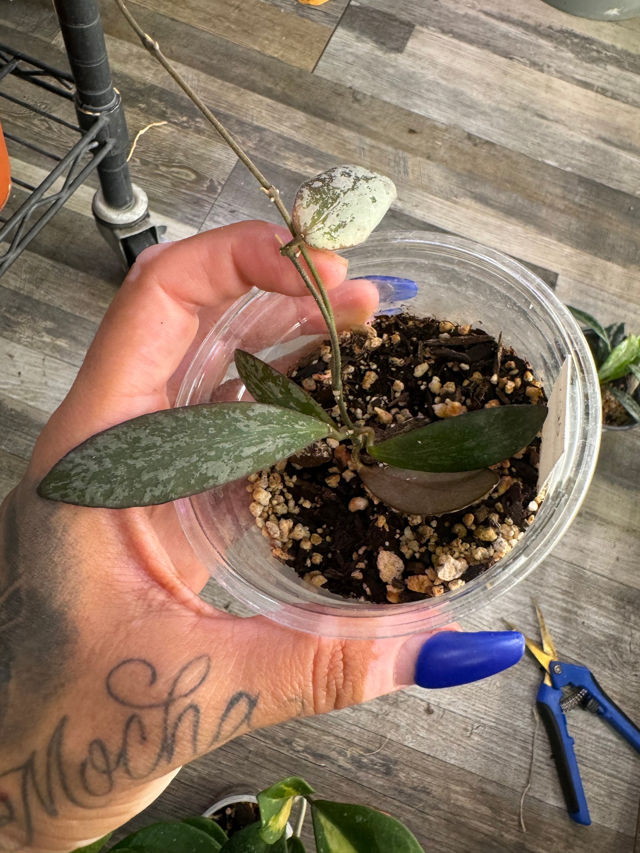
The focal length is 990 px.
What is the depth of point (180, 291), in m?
0.293
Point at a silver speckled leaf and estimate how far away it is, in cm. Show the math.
Position in the image: (178, 454)
Edges: (37, 490), (324, 423)
Size in the image = √((324 - 37)² + (490 - 423)²) = 295 px
Actual size ≈ 7.2 cm
Distance = focal length · actual size / size in the image = 990 · 7.2 / 295 = 24.2 cm
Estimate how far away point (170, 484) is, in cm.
24.0
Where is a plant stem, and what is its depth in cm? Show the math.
Position in the image: (333, 335)
Edges: (293, 248), (353, 427)
Size in the image = √((353 - 293)² + (427 - 248)²) = 189 px
Actual size ≈ 4.7 cm
Distance = focal length · actual size / size in the image = 990 · 4.7 / 189 = 24.6 cm
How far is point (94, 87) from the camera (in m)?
0.353
